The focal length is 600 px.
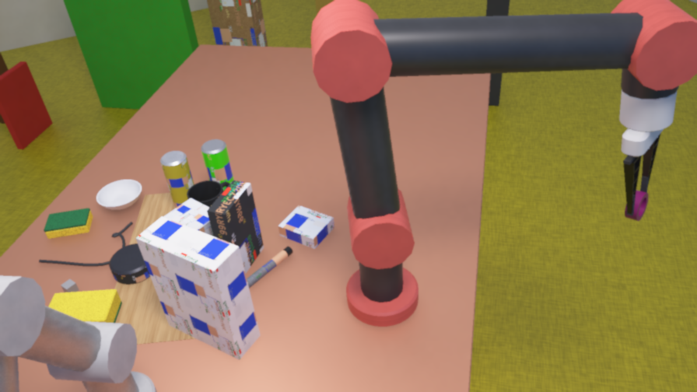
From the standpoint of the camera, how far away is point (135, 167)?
4.777 ft

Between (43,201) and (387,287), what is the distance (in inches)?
79.85

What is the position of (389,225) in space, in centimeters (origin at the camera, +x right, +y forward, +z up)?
(6.1, 89.4, -4.5)

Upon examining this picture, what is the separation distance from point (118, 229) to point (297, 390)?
1.910 ft

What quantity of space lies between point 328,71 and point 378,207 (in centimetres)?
24.1

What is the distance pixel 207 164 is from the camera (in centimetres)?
126.6

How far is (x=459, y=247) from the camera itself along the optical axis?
1164mm

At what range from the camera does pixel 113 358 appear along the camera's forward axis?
802 millimetres

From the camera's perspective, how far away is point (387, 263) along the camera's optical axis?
94.2cm

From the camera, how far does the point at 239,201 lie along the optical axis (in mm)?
1073

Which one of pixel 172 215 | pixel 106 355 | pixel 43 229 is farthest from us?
pixel 43 229

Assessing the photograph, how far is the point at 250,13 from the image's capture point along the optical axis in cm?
280.9

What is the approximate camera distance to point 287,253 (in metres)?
1.164

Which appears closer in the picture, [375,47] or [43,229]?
[375,47]

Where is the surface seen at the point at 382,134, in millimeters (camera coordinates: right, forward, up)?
(47, 823, 85)

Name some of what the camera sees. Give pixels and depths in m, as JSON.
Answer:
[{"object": "box", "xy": [237, 221], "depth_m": 1.078}, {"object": "can", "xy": [217, 161], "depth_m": 1.257}]

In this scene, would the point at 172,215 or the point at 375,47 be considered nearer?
the point at 375,47

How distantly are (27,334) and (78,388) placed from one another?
390mm
